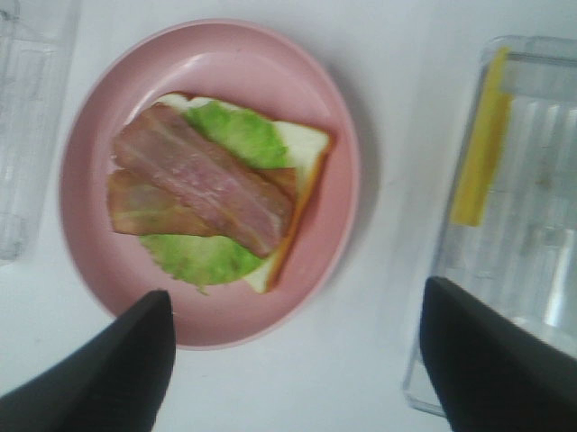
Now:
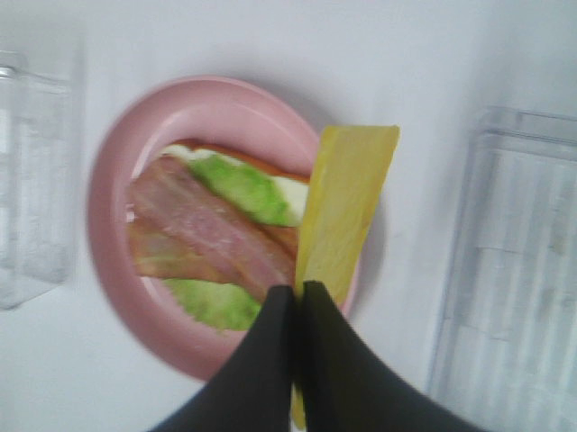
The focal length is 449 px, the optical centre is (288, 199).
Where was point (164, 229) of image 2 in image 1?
[150, 180]
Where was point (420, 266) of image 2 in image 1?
[414, 211]
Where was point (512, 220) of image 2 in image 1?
[501, 159]
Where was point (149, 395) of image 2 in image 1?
hidden
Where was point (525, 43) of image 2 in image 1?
out of view
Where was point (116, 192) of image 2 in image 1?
[95, 150]
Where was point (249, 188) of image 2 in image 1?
[244, 133]
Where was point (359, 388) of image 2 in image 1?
on the gripper
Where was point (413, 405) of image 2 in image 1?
on the gripper
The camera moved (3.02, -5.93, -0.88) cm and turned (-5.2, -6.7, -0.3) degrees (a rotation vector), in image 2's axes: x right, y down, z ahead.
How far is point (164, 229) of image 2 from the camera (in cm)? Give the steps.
Match in image 1: (150, 180)
Lens distortion: small
Corrected for the turn = (150, 180) rotated by (5.2, 6.7, 0.3) degrees = (205, 139)
Parallax in y = 139 − 229 = -90 px
Pixels from centre = 139 − 199 = -60 px
Depth = (focal length × move down − pixels from centre × move ahead) ÷ parallax = (449 × (-5.93) − (-60) × (-0.88)) ÷ (-90) = (-2662.57 − 52.8) ÷ (-90) = -2715.37 ÷ (-90) = 30.2 cm
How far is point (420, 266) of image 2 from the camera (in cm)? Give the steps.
Match in image 1: (414, 211)
Lens distortion: small
Corrected for the turn = (414, 211) rotated by (5.2, 6.7, 0.3) degrees = (473, 171)
Parallax in y = 171 − 266 = -95 px
Pixels from centre = 171 − 199 = -28 px
Depth = (focal length × move down − pixels from centre × move ahead) ÷ parallax = (449 × (-5.93) − (-28) × (-0.88)) ÷ (-95) = (-2662.57 − 24.64) ÷ (-95) = -2687.21 ÷ (-95) = 28.3 cm
